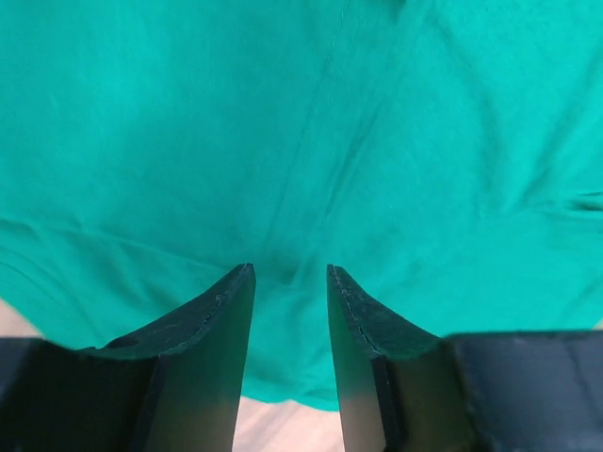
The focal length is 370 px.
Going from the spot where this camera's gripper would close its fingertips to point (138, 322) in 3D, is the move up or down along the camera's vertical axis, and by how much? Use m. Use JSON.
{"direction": "down", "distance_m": 0.028}

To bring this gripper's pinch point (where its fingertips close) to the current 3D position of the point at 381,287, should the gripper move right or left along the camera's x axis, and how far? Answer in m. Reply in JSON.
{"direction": "right", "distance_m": 0.047}

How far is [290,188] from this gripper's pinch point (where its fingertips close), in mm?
37

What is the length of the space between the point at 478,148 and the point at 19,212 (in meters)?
0.198

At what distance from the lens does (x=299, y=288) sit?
0.187m

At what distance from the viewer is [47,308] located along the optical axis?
0.170 m

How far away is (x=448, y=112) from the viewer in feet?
0.518

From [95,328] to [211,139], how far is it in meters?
0.110

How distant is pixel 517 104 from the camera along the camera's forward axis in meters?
0.161

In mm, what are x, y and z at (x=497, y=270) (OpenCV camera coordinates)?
(106, 22, 201)

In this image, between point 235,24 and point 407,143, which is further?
point 407,143

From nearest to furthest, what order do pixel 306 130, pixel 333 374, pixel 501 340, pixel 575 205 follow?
pixel 501 340 → pixel 306 130 → pixel 575 205 → pixel 333 374

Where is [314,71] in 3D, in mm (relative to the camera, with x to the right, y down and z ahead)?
(4, -61, 140)

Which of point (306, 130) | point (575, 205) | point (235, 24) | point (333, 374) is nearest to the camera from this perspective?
point (235, 24)

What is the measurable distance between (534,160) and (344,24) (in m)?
0.111

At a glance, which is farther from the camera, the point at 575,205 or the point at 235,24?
the point at 575,205

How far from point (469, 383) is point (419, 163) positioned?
147 millimetres

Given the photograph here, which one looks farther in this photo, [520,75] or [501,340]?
[520,75]

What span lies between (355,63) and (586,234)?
0.154m

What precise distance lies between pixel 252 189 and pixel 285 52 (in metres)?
0.056

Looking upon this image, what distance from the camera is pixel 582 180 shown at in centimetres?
17.8

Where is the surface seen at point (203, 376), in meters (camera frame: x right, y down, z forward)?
(-0.021, 0.030, 0.077)

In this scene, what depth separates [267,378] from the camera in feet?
0.693

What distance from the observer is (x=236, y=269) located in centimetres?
13.6

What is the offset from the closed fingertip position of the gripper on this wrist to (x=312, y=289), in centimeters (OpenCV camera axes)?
(1.0, 1.4, 3.9)

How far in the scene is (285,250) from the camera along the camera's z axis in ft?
0.574

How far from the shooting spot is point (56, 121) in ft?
0.446
